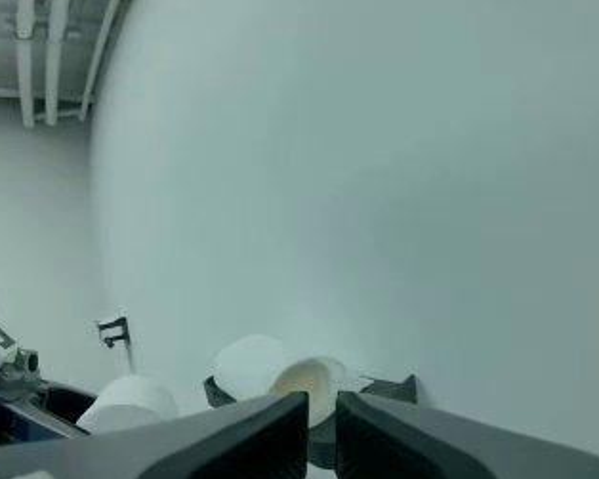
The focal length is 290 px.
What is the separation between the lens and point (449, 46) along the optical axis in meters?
0.16

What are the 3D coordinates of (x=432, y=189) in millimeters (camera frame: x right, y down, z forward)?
(88, -34, 178)

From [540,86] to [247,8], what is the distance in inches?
14.66

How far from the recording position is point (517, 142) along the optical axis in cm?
13.5

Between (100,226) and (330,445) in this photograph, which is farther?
(100,226)

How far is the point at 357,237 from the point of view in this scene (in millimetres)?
224

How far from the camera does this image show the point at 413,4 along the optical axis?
0.17 metres

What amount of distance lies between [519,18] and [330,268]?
0.23 m

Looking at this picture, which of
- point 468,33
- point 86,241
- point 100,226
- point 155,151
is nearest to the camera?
point 468,33

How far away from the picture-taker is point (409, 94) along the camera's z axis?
7.25 inches

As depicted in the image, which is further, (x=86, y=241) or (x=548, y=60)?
(x=86, y=241)

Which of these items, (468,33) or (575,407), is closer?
(575,407)

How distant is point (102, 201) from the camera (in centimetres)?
126.7

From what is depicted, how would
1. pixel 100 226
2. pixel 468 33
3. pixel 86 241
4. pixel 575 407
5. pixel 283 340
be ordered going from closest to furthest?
pixel 575 407 < pixel 468 33 < pixel 283 340 < pixel 100 226 < pixel 86 241

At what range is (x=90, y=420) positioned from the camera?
0.19 meters

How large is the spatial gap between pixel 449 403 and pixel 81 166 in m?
2.42

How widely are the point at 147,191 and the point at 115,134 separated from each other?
598 mm

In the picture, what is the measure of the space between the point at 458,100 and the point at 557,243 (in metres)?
0.11

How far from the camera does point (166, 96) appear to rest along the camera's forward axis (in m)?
0.55

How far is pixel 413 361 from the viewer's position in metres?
0.19

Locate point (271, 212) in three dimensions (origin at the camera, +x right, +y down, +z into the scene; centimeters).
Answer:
(-2.9, -2.8, 30.2)

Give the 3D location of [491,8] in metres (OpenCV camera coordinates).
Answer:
(0.120, -0.152, 0.134)

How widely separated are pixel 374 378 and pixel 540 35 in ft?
0.89
